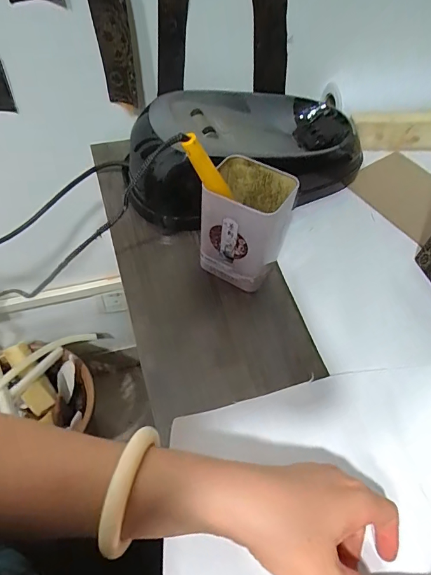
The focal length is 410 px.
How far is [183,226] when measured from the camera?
0.464 metres

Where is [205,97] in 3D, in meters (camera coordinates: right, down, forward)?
(-0.012, -0.224, 0.483)

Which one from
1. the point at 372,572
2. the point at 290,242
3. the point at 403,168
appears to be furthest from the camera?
the point at 403,168

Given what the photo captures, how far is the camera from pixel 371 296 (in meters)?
0.435

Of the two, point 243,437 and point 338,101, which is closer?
point 243,437

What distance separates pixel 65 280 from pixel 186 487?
547mm

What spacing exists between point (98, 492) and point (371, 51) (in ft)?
2.079

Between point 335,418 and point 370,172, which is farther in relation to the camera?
point 370,172

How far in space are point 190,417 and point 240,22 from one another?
507mm

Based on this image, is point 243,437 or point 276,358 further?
point 276,358

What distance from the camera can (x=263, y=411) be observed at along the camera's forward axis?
355 mm

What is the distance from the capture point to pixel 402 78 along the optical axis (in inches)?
24.69

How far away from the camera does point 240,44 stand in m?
0.568

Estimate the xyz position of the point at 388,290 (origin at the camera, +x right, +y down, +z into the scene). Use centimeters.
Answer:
(18.7, 0.3, 44.2)

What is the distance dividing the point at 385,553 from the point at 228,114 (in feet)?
1.523

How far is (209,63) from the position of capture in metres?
0.551

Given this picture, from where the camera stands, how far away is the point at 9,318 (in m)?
0.759

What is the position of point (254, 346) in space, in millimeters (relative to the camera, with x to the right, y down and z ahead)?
(38, 58, 402)

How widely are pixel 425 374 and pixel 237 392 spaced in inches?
7.09

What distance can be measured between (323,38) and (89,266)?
48.4cm

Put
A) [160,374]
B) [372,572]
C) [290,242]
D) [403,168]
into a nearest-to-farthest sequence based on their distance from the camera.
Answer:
[372,572] < [160,374] < [290,242] < [403,168]

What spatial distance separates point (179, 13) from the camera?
19.16 inches

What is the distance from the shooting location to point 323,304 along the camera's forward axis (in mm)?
426
